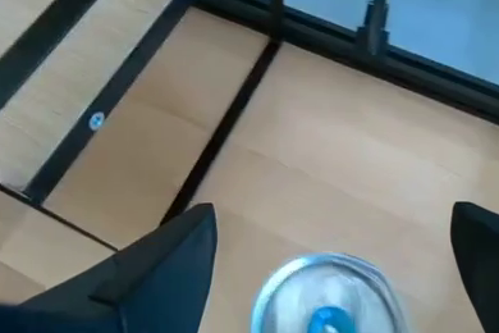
* **the blue can at 326,318 forward offset from the fingertips along the tool axis:** 15 millimeters.
* **Gripper-view vertical move to the blue can at 326,318:** Down.
